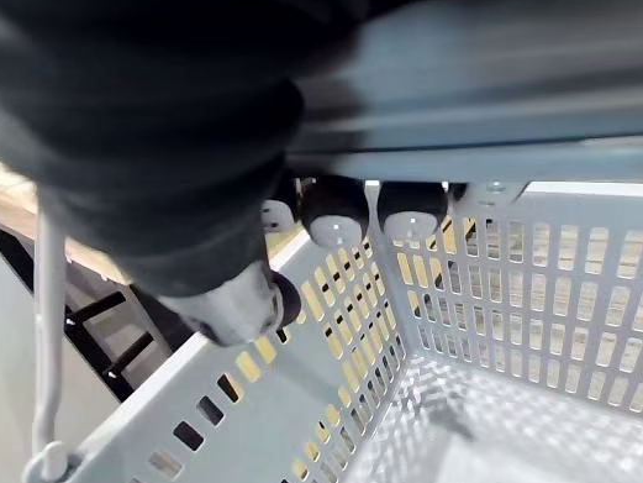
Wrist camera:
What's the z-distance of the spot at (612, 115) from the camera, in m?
0.048 metres.
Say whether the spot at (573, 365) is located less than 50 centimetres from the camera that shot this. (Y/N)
Y.
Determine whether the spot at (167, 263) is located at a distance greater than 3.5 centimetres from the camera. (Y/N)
Y.
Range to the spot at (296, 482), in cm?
24.8 centimetres.
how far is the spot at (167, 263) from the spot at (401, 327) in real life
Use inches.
12.0 inches.
